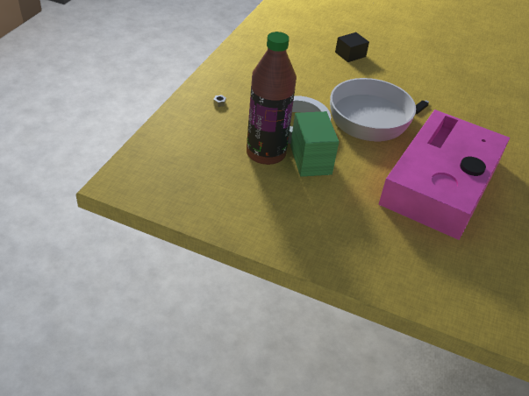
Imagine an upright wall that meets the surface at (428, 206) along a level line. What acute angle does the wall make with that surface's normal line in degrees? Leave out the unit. 90
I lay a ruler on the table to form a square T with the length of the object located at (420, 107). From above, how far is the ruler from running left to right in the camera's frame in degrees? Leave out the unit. 37
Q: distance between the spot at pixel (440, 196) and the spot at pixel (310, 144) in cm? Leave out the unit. 19.8
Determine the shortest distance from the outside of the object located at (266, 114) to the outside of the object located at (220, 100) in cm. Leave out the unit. 10.3
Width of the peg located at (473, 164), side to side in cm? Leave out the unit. 3.5
